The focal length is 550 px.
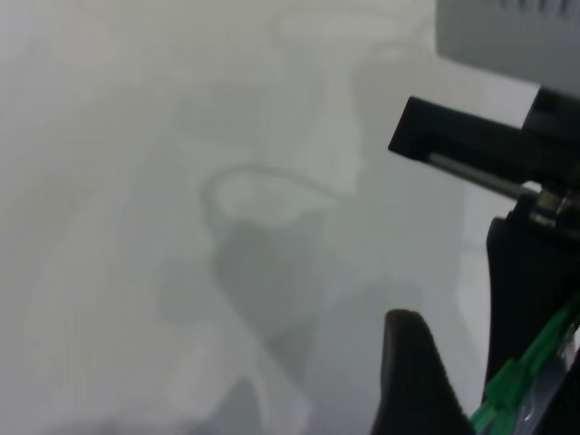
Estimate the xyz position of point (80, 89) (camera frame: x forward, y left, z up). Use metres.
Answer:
(0.271, 0.105, 0.066)

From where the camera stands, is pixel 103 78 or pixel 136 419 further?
pixel 103 78

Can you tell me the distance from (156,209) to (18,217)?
5.5cm

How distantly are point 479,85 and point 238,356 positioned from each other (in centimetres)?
23.0

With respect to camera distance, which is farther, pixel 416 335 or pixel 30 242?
pixel 30 242

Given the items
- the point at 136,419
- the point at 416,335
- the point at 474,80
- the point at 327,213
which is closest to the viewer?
the point at 416,335

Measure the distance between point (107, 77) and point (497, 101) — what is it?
22.6 centimetres

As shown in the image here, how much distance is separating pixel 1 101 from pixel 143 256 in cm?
10.0

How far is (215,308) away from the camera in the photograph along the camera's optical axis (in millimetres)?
230

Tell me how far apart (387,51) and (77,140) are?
190 millimetres

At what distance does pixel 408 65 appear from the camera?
339 millimetres

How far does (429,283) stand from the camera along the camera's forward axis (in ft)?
0.851

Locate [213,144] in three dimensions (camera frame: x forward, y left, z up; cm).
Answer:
(27.1, 4.0, 3.9)

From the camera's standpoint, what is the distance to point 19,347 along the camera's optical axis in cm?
20.9

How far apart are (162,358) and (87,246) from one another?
0.058 m

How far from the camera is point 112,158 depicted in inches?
10.04

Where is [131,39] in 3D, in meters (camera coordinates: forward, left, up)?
(0.291, 0.085, 0.096)

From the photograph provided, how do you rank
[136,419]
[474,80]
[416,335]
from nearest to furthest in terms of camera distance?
[416,335] → [136,419] → [474,80]

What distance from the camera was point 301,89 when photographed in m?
0.306

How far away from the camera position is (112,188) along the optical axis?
248 millimetres

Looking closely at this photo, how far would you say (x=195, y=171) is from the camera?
261 mm

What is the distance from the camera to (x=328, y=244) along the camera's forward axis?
0.258m
